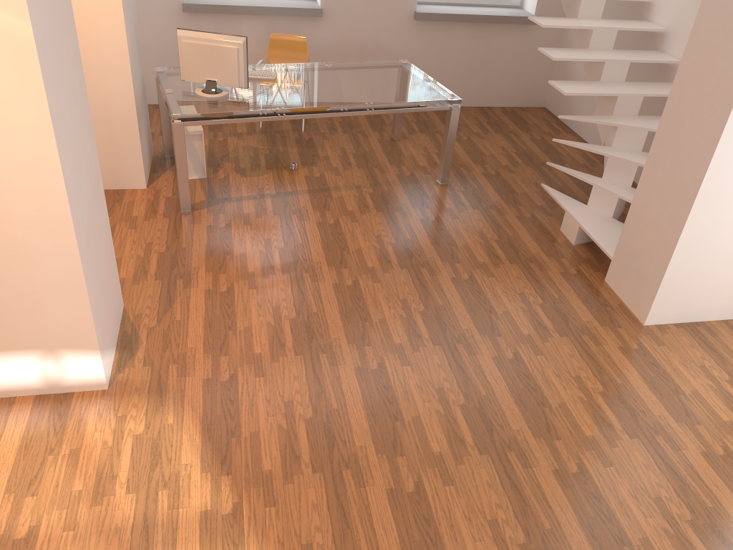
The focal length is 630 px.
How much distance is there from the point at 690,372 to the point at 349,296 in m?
2.04

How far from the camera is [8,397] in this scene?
310cm

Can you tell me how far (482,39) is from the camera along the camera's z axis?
6792 millimetres

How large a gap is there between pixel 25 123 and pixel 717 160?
10.8 ft

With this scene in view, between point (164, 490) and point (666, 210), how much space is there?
311 centimetres

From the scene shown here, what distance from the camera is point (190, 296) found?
153 inches

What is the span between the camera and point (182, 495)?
2.72m

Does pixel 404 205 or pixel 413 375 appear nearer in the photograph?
pixel 413 375

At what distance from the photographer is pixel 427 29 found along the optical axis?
6.62m

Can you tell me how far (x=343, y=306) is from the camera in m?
3.92

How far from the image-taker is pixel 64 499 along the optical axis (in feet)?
8.72

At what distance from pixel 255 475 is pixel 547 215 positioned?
332cm

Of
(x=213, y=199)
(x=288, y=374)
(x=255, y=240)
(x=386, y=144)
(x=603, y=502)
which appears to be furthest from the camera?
(x=386, y=144)

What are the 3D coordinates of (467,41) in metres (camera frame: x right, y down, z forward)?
(1.08, -2.49, 6.78)

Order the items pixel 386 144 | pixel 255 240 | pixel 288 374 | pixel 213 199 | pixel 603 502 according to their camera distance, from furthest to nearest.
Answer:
1. pixel 386 144
2. pixel 213 199
3. pixel 255 240
4. pixel 288 374
5. pixel 603 502

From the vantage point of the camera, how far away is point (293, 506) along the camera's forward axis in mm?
2714

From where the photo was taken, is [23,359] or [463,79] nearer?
[23,359]

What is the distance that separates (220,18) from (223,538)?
5139mm

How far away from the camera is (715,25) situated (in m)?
3.29

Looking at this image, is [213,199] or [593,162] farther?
[593,162]

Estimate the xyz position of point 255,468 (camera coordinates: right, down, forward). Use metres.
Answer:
(-0.50, 0.87, 2.86)

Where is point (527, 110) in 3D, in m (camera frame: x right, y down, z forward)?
(1.83, -1.87, 7.24)

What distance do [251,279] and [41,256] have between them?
59.7 inches
